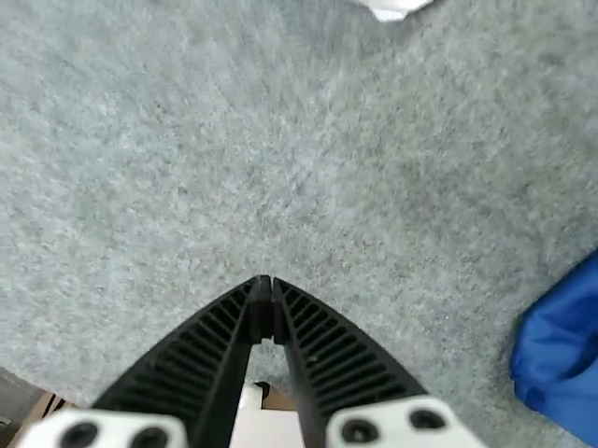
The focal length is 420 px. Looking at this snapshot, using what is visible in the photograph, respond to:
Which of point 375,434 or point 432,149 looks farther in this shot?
point 432,149

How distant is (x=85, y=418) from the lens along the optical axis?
7.4cm

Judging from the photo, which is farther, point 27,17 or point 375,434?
point 27,17

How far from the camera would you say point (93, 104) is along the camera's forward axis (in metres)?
0.185

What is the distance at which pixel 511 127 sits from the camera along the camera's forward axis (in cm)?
19.0

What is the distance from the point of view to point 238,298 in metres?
0.126

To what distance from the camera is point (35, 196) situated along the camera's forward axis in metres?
0.202

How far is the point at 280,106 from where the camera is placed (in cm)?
18.6

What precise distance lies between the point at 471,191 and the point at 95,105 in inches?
6.88

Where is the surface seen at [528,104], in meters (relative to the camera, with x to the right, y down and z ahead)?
(0.104, -0.050, 0.185)

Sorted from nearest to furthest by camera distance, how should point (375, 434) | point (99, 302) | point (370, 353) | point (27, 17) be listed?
point (375, 434)
point (370, 353)
point (27, 17)
point (99, 302)

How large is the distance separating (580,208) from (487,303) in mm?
65

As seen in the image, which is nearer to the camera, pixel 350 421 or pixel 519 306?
pixel 350 421

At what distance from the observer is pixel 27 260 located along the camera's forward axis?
21.6 centimetres

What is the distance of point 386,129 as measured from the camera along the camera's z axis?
19.0cm

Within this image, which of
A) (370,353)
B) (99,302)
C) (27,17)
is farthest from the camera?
(99,302)

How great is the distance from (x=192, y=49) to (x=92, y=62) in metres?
0.042

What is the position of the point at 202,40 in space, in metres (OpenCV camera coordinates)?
(-0.035, -0.074, 0.175)

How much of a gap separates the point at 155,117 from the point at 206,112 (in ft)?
0.073

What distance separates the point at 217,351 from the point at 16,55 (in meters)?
0.159

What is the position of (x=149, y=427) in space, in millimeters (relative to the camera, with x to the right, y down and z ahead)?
(-23, 35, 72)

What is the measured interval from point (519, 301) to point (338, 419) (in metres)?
0.191

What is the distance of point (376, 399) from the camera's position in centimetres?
8.2
